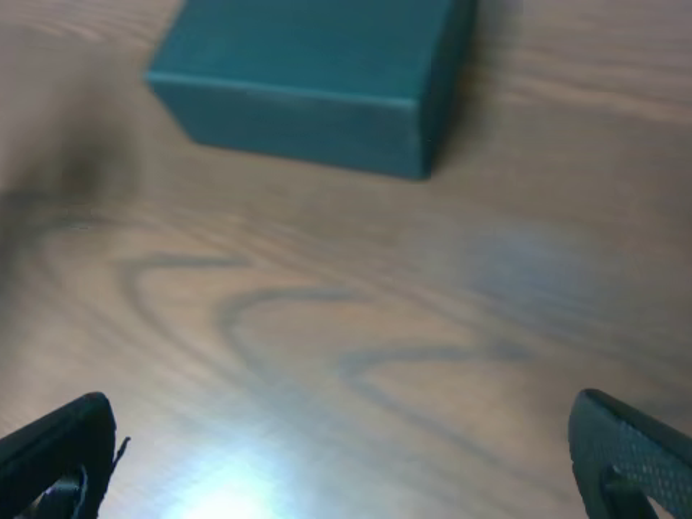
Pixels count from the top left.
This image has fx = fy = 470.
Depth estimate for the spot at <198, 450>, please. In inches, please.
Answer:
11.7 in
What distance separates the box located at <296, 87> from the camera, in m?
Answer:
0.288 m
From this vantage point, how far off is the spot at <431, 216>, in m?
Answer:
0.326 m
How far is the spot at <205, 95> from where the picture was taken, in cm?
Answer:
32.3 cm
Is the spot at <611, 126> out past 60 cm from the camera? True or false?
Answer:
false
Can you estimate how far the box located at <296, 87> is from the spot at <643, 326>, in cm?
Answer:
24.9 cm
